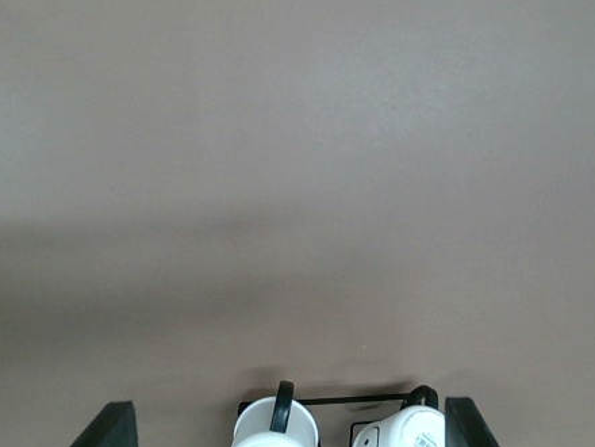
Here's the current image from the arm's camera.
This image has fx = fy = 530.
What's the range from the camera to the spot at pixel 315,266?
Somewhere near 24.6 in.
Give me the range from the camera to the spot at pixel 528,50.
22.7 in or so.
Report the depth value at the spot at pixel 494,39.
About 22.7 in from the camera.
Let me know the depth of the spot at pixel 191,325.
Close to 25.3 in.
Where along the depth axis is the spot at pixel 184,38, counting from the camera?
I'd say 23.1 in.
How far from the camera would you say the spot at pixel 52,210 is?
Its depth is about 24.6 in.
